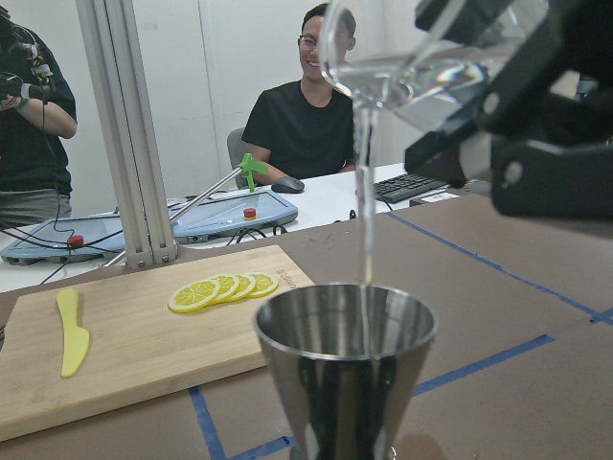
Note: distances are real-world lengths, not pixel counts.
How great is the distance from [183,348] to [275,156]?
141.6 centimetres

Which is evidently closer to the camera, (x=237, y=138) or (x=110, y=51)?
(x=110, y=51)

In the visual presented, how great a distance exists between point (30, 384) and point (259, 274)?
0.834 ft

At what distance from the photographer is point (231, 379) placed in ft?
1.293

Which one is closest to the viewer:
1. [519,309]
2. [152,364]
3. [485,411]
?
[485,411]

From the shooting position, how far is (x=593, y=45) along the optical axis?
0.089 meters

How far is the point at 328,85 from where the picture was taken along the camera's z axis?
1.705 m

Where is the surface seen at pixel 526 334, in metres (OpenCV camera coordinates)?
(0.213, 0.100, 0.433)

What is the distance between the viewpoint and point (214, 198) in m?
1.220

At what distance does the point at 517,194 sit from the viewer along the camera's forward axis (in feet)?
0.284

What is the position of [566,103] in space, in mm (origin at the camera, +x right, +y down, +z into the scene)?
(57, -28, 97)

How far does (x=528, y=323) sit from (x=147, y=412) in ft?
1.214

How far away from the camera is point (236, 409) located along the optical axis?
360 mm

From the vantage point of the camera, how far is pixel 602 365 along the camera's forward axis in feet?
1.265

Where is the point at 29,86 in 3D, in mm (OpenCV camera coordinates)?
(-684, -359, 1092)

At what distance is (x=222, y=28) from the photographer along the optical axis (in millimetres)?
2361

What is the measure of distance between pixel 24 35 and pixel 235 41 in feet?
4.875

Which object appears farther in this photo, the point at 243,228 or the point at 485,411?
the point at 243,228

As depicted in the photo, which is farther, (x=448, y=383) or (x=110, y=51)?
(x=110, y=51)

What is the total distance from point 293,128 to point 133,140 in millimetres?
1212

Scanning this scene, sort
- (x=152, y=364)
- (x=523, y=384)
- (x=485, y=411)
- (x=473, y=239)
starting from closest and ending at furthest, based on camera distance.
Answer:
1. (x=485, y=411)
2. (x=523, y=384)
3. (x=152, y=364)
4. (x=473, y=239)

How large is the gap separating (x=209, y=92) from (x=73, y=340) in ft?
7.220

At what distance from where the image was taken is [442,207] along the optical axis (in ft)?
2.643
